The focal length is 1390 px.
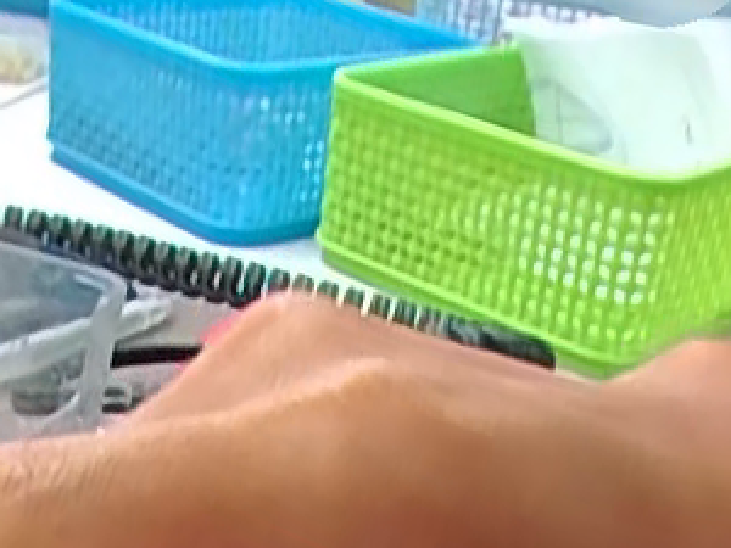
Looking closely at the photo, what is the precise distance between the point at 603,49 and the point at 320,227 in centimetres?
11.8

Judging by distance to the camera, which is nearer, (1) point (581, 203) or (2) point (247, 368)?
(2) point (247, 368)

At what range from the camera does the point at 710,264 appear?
0.434 metres

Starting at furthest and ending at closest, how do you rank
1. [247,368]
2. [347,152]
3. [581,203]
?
[347,152], [581,203], [247,368]

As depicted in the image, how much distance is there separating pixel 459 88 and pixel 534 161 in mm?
114

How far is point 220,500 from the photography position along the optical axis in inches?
5.92

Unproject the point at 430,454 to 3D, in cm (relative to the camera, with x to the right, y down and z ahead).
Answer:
(0.8, 2.1, 16.3)

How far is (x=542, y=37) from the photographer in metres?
0.520

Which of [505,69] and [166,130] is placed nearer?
[166,130]

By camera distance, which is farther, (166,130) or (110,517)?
(166,130)

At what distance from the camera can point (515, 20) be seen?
527mm

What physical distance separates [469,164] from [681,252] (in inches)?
2.66

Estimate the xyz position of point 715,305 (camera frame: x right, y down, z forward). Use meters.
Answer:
(0.109, 0.010, 0.444)

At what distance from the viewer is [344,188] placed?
457 millimetres

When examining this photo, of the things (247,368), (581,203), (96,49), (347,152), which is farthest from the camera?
(96,49)

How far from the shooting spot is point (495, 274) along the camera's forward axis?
0.430 metres

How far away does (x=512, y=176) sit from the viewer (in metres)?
0.417

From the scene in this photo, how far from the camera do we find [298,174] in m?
0.484

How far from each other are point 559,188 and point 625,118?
0.120m

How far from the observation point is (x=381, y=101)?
17.31 inches

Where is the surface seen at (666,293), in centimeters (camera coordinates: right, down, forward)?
(8.9, 0.6, 41.8)

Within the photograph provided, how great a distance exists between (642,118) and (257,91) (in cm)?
14.4

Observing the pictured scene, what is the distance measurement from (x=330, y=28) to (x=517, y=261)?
210mm
